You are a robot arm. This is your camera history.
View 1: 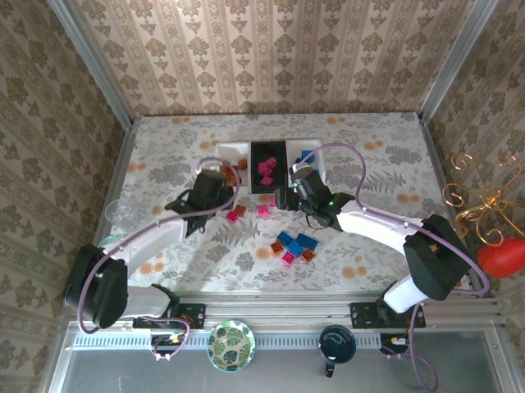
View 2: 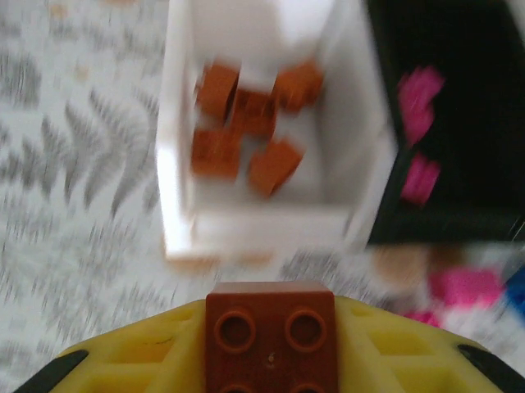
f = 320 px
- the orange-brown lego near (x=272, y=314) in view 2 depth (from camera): 3.0 in
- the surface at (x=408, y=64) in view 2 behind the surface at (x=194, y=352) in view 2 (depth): 8.4 in
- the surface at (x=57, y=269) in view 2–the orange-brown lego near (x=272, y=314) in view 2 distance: 6.9 in
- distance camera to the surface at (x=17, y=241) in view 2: 7.7 in
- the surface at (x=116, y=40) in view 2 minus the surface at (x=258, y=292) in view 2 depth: 7.1 in
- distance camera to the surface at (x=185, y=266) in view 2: 8.2 in
